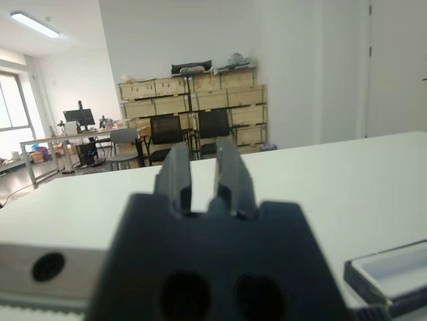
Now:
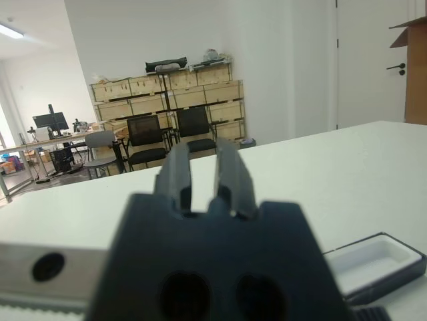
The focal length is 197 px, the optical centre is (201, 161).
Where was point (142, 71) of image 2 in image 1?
[168, 72]
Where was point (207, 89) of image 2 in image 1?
[230, 92]
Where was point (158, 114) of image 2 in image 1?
[180, 115]
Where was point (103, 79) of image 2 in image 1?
[131, 79]
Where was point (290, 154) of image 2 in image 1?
[320, 159]
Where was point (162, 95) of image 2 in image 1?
[185, 96]
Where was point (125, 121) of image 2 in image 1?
[148, 120]
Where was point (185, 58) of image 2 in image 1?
[210, 61]
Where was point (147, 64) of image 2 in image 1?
[173, 66]
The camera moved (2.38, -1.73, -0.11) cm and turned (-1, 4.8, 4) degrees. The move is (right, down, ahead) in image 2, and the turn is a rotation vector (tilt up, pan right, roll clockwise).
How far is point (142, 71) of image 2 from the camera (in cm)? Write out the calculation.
In image 1: (168, 72)
Lens distortion: small
Corrected for the turn = (168, 72) rotated by (1, -4.8, -4) degrees = (144, 69)
Shift in x = 144 − 142 = 2 px, too small to triangulate
Depth by eye ≈ 288.1 cm
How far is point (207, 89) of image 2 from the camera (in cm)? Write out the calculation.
In image 1: (230, 92)
Lens distortion: small
Corrected for the turn = (230, 92) rotated by (1, -4.8, -4) degrees = (208, 87)
Shift in y = 87 − 89 = -2 px, too small to triangulate
Depth by eye ≈ 285.1 cm
